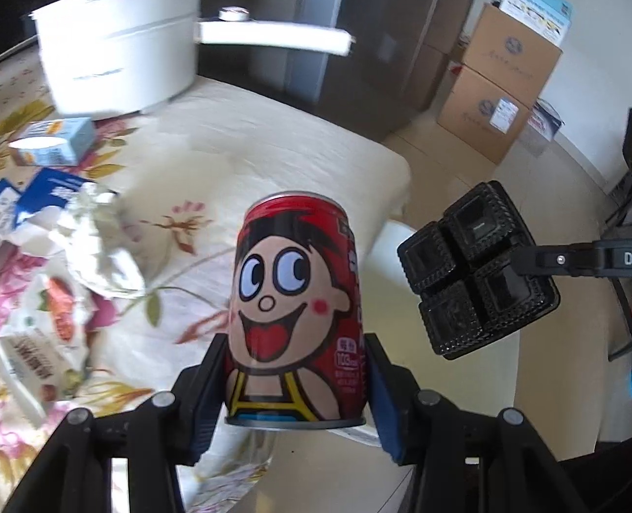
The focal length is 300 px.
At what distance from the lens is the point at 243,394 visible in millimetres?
83

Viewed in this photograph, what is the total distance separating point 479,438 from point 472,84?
123.1 centimetres

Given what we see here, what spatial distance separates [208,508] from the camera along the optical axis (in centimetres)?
19.5

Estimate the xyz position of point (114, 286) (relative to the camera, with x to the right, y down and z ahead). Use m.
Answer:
(-0.120, 0.017, 0.151)

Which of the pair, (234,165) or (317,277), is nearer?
(317,277)

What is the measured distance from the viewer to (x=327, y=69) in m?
0.405

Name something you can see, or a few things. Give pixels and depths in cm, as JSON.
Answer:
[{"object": "floral tablecloth", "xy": [258, 144], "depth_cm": 29.1}, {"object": "red cartoon-face drink can", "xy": [295, 312], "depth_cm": 9.0}, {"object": "long handle", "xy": [275, 36], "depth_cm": 30.6}]

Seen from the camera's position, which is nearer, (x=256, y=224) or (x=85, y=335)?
(x=256, y=224)

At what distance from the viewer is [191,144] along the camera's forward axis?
0.275 metres

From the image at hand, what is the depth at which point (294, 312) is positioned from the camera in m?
0.090

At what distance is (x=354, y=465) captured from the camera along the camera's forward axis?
15.58 inches

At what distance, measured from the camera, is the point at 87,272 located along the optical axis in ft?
0.475

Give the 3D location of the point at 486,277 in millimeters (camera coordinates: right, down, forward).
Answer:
(121, 14, 188)

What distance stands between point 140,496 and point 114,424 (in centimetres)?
3.1

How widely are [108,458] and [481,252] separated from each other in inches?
9.19

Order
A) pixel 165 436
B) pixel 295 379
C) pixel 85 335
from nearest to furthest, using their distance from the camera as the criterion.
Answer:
pixel 165 436 → pixel 295 379 → pixel 85 335

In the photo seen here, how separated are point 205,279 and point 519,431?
190 millimetres

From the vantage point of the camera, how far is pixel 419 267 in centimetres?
21.7
